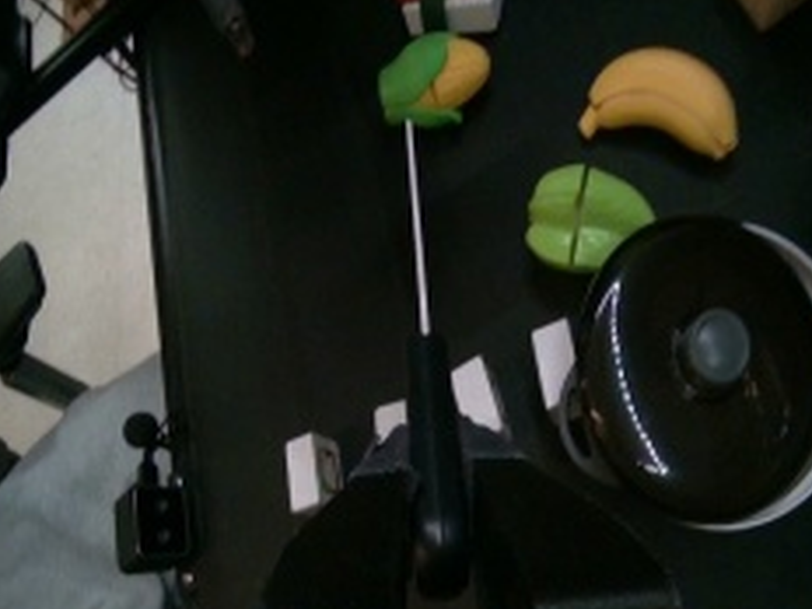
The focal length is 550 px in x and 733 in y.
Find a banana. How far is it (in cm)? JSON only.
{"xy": [673, 92], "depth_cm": 31.9}
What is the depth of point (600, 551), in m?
0.081
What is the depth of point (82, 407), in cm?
72.0
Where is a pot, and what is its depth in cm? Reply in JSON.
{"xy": [712, 379], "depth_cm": 23.4}
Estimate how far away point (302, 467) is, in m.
0.357
